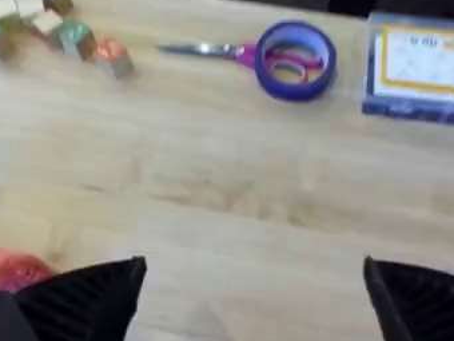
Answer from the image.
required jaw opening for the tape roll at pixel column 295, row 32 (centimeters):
9.4
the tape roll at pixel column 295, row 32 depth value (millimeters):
595
